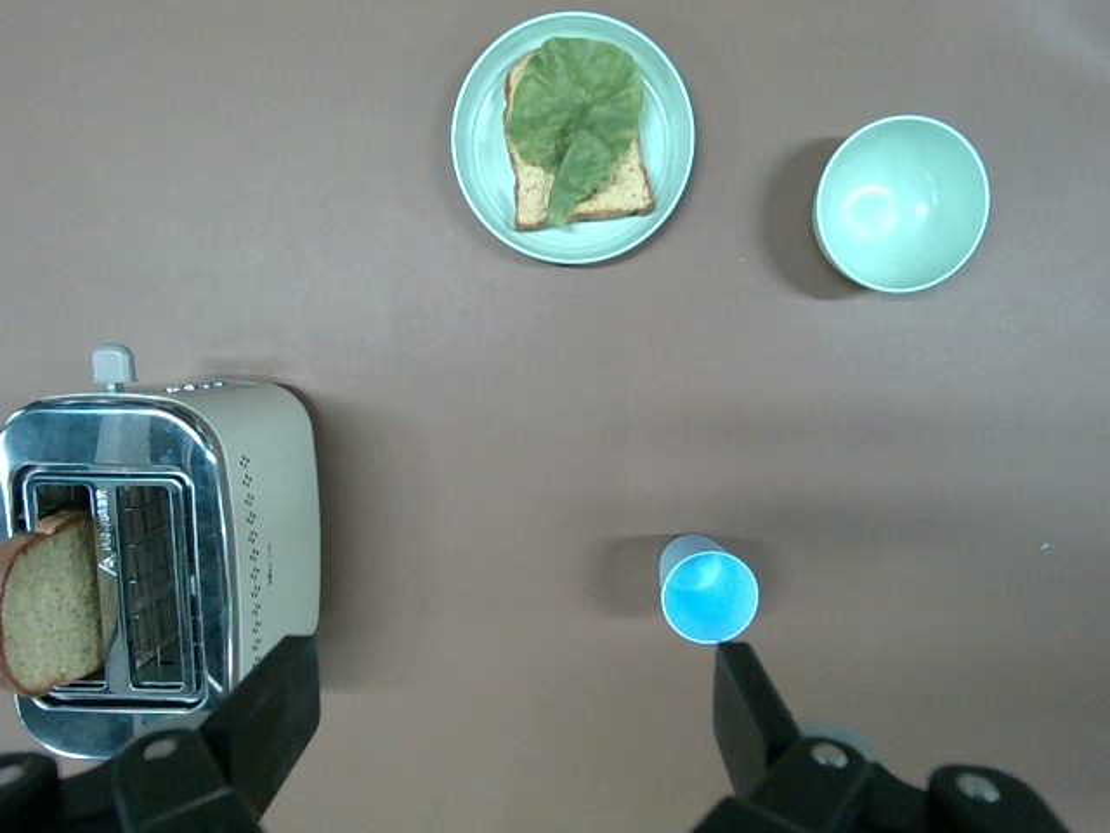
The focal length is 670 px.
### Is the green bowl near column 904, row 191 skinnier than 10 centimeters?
No.

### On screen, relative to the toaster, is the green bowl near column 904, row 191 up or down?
Up.

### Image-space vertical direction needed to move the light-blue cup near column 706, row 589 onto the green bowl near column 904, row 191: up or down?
Up.

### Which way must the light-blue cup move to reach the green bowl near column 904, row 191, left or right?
Right.

